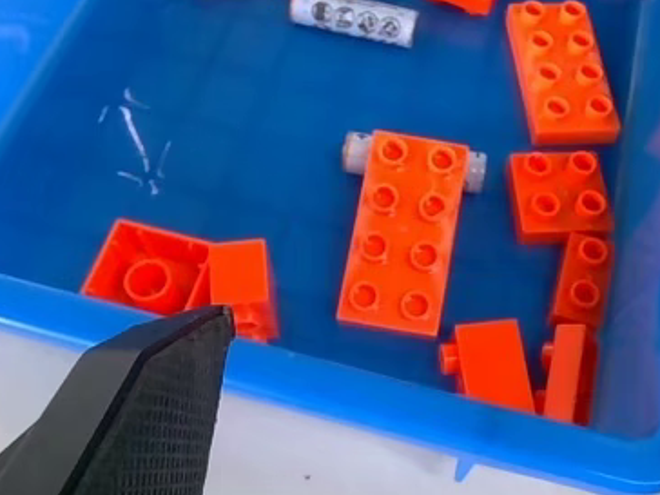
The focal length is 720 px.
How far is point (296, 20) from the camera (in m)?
0.26
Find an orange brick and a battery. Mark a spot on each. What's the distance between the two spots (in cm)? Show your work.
Orange brick: at (566, 93), depth ~ 24.4 cm
Battery: at (349, 15), depth ~ 25.1 cm
Difference across the image ~ 8.0 cm
Depth difference = 25.1 - 24.4 = 0.7 cm
Distance = sqrt(difference across the image**2 + depth difference**2) = sqrt(8.0**2 + 0.7**2) = 8.0 cm
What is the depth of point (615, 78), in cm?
26.2
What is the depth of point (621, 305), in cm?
20.4
